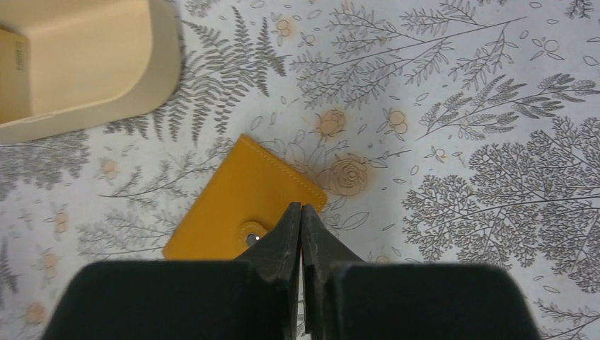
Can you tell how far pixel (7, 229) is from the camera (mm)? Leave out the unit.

259

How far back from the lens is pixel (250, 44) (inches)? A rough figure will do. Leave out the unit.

9

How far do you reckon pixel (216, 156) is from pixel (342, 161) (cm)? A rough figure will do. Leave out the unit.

9

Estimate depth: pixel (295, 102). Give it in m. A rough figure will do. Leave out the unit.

0.22

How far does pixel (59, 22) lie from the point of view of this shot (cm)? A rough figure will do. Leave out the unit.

25

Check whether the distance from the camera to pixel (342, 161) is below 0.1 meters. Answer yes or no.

no

